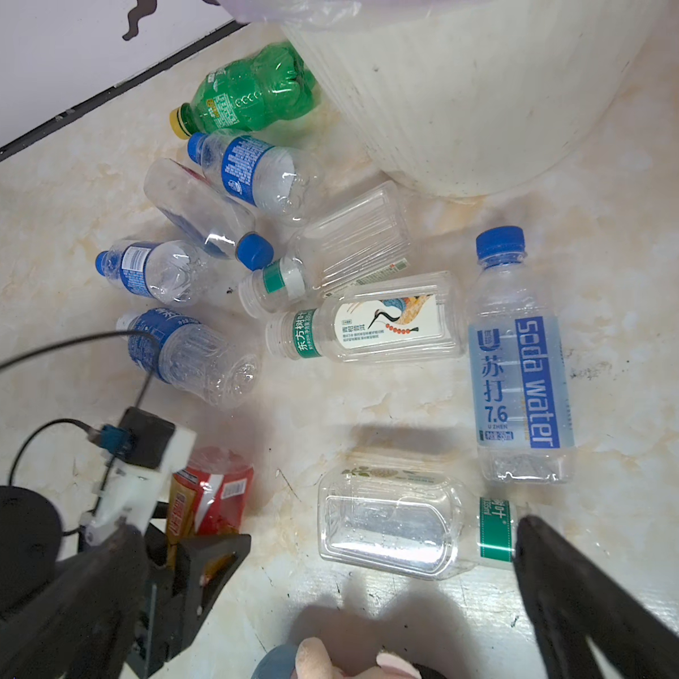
Q: The green bottle at pixel (256, 93) — depth (millimetres)? No need to be exact. Spell it out.
A: Three hundred sixty millimetres
Q: What distance separates the blue-labelled bottle at pixel (516, 352) from the camera (millimetres)? No need to be exact. Spell it out.
A: Two hundred forty-two millimetres
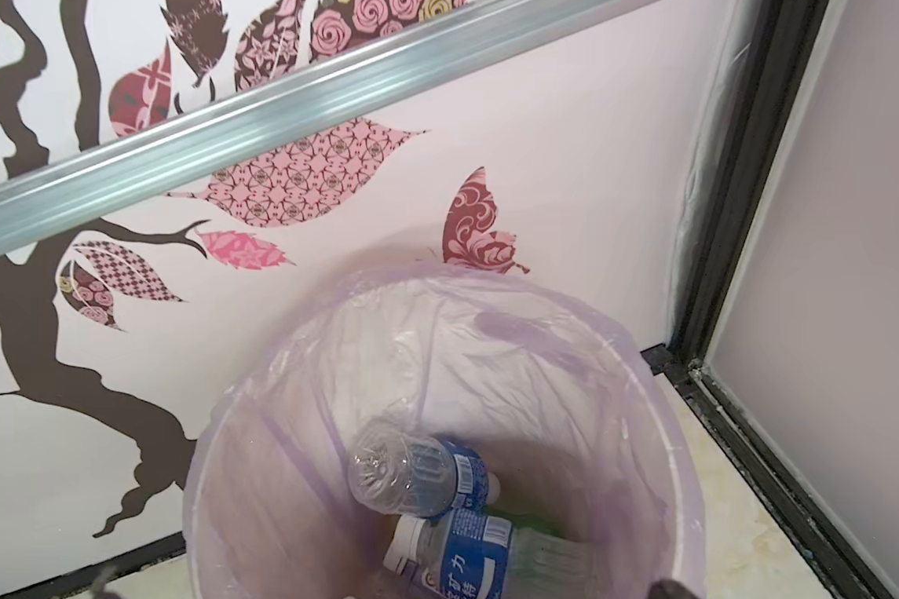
Q: The bottle at pixel (415, 474) — depth (millimetres)? No need to be exact. Spell it out.
A: Four hundred fifty-five millimetres
